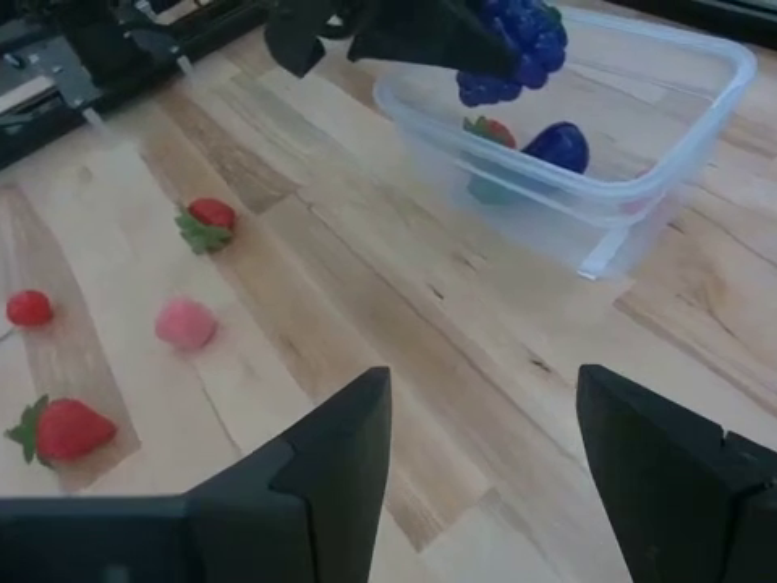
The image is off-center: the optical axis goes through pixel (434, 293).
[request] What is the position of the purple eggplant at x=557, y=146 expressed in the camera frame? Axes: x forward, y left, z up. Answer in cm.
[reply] (30.9, -7.1, 8.7)
